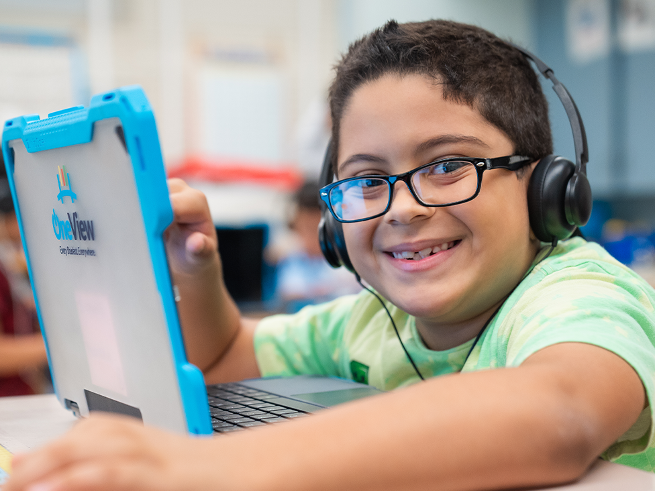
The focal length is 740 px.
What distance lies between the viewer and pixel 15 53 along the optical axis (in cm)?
374

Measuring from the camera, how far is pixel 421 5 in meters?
3.81

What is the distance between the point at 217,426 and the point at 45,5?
3717 mm

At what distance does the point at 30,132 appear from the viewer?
0.58 meters

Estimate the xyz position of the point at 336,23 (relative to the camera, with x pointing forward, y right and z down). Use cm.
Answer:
(434, 5, -131)

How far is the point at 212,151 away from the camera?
4.08m

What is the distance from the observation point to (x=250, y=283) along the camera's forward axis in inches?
93.5

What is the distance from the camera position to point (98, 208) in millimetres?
507

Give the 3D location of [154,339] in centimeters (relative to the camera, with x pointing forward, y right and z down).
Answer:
(46, -11, 6)

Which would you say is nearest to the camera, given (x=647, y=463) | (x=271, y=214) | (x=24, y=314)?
(x=647, y=463)

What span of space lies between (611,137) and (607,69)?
31 centimetres

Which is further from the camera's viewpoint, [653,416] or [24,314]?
[24,314]

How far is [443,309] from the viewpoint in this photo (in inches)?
26.9

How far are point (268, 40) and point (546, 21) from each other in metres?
1.52

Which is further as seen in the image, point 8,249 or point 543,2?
point 543,2

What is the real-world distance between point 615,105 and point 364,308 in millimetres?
2857

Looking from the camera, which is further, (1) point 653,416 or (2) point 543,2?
(2) point 543,2

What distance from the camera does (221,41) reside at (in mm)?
4111

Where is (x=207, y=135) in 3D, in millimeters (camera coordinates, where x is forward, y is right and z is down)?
(4071, -663, -604)

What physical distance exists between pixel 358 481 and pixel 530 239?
1.38 feet

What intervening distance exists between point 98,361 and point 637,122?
10.4 feet

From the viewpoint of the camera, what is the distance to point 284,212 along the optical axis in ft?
12.8

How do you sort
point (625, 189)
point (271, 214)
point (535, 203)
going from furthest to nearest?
point (271, 214) > point (625, 189) > point (535, 203)
